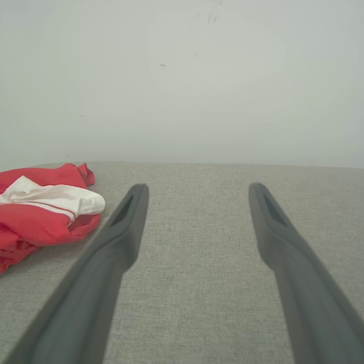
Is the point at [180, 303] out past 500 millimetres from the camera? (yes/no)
No.
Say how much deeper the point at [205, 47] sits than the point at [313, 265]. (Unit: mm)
465 millimetres.
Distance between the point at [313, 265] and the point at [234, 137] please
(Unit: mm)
576 millimetres.
